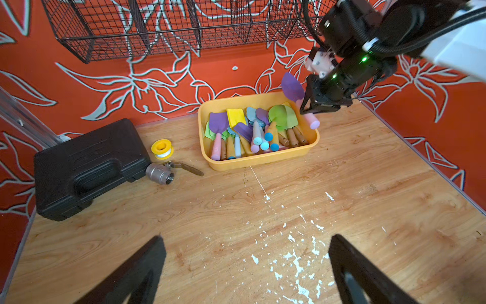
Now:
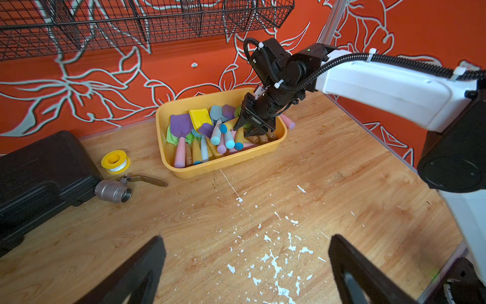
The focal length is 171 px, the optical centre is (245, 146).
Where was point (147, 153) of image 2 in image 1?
[187, 144]
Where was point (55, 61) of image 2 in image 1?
[126, 61]
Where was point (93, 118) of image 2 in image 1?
[147, 110]
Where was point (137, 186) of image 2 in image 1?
[177, 172]
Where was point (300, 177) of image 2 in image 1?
[329, 184]
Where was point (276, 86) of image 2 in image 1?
moved
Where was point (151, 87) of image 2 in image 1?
[196, 86]
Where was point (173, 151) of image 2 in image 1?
[210, 145]
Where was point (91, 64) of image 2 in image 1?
[152, 64]
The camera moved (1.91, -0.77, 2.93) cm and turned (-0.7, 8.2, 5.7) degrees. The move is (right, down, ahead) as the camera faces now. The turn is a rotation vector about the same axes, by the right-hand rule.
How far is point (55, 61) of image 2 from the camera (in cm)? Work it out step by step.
Same point in image 1: (126, 61)
Lens distortion: small, but non-square pixels can throw off triangulation
Depth by eye ≈ 39.0 cm
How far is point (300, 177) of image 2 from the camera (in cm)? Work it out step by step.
Same point in image 1: (329, 184)
Lens distortion: small
Without the rotation = (329, 184) rotated by (0.7, -8.2, -5.7) degrees = (303, 173)
Shift in y = 173 - 177 = -4 px, too small to triangulate
Depth by eye ≈ 50.0 cm
